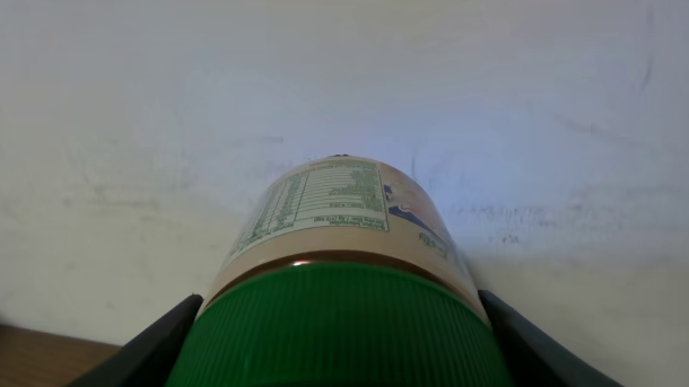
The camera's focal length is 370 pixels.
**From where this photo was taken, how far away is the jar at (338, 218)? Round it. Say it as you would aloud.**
Eight centimetres

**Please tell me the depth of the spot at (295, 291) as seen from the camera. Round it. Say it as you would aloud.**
Six centimetres

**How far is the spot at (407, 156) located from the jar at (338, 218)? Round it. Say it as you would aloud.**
Ten centimetres

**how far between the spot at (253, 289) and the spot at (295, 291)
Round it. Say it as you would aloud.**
One centimetre

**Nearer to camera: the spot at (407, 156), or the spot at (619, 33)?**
The spot at (619, 33)

